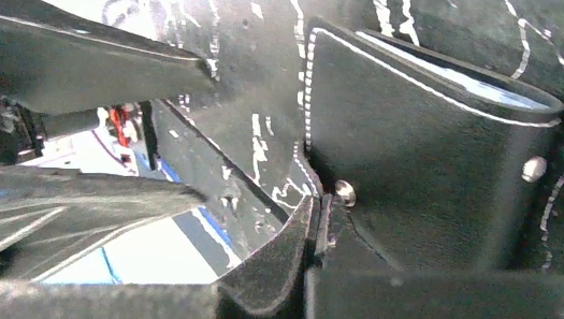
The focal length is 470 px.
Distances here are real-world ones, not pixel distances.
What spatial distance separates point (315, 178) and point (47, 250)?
8.9 centimetres

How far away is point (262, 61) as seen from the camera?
0.210 m

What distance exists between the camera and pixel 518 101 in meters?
0.103

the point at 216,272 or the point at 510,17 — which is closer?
the point at 510,17

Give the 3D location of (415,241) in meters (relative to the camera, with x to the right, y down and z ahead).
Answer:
(0.040, 0.024, 0.136)

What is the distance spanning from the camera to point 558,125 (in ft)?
0.329

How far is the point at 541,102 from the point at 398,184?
46 millimetres

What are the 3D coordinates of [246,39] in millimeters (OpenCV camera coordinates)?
(-15, -55, 215)

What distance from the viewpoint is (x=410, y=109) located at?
0.120m

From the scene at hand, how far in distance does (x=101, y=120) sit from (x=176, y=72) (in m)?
0.323

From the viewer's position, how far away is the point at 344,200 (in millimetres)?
155

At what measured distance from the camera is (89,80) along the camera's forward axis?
0.162 metres

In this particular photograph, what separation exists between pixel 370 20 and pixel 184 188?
0.078 metres

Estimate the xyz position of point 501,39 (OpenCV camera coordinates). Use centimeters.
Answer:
(5.5, -3.0, 11.0)

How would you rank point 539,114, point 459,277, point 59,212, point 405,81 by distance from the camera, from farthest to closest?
point 59,212 > point 405,81 > point 539,114 > point 459,277

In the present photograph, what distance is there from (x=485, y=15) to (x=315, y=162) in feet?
0.252

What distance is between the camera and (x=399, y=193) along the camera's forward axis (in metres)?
0.135

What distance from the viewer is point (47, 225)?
0.155 metres

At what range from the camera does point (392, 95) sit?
0.405 feet

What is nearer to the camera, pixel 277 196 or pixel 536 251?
pixel 536 251

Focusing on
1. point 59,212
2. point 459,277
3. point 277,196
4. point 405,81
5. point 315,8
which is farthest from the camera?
point 277,196

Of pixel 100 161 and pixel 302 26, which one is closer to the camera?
pixel 302 26

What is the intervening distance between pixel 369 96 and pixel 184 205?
66mm
